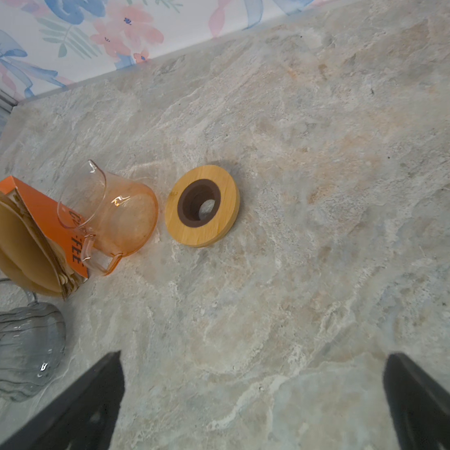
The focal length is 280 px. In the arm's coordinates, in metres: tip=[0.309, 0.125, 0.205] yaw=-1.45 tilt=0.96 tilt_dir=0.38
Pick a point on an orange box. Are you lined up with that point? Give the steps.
Orange box: pixel (41, 206)
Spot straight below the gripper: (324, 356)
Gap right in the picture ≈ -0.339 m
Gap up in the picture ≈ 0.170 m
Picture right, in the arm's axes = (cos(yaw), sin(yaw)) = (cos(-1.45), sin(-1.45)) = (0.121, -0.993)
Picture up, in the arm's axes = (-sin(yaw), cos(yaw)) = (0.993, 0.121)
Move = gap right · picture right + gap up · picture up = -0.339 · (0.121, -0.993) + 0.170 · (0.993, 0.121) = (0.128, 0.357) m
Goal = tip + move = (0.309, 0.125) + (0.128, 0.357) = (0.437, 0.482) m
Distance to move = √(0.128² + 0.357²) = 0.379 m
Lined up (within 0.02 m)? 0.379 ≥ 0.02, so no
